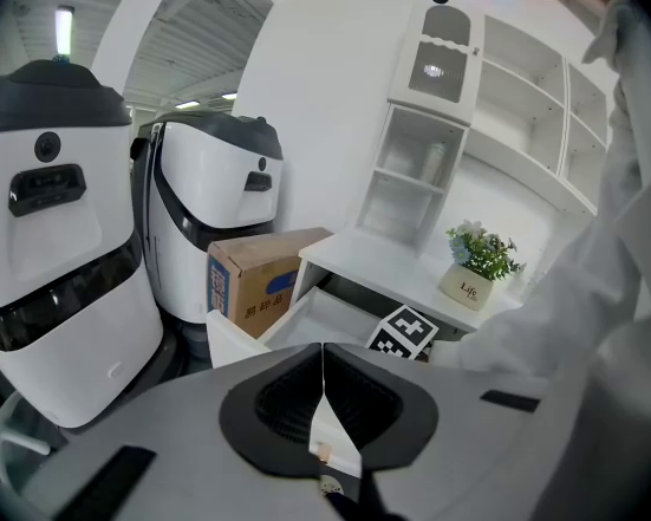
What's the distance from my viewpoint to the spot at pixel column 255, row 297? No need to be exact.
It's 47 cm away.
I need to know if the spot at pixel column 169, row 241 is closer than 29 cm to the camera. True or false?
false
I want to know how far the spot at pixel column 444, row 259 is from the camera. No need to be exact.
76 cm from the camera.
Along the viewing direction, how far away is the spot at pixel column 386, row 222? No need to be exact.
Roughly 84 cm.
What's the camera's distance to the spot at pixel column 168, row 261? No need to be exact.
I'd estimate 53 cm.
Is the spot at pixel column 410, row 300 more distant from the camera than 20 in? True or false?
false
